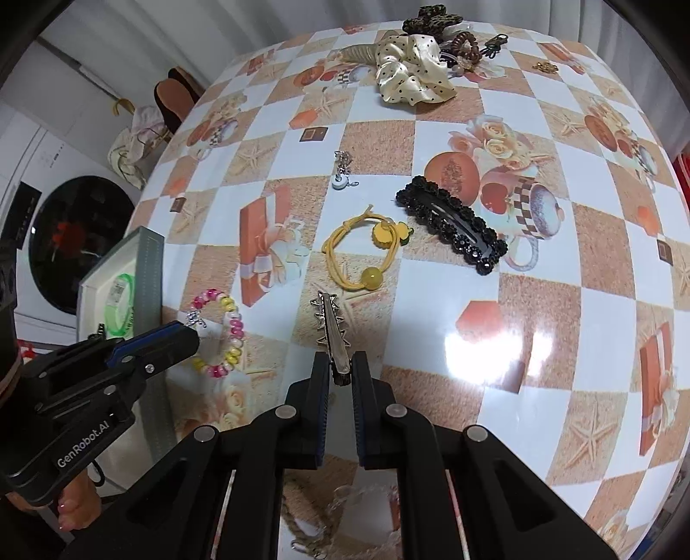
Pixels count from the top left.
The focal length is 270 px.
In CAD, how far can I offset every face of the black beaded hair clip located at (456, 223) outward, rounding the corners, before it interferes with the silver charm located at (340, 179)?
3.7 centimetres
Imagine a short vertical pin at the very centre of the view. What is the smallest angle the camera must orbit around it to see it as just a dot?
23°
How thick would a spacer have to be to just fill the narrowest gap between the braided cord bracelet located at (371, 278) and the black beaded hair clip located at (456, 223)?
1.4 centimetres
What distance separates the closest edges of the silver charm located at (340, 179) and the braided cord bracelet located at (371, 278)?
2.4 centimetres
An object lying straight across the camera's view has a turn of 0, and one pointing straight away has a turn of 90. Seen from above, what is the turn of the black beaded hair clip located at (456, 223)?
48°
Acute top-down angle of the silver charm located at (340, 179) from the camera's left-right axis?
88°
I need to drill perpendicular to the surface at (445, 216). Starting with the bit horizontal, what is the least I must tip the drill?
89°
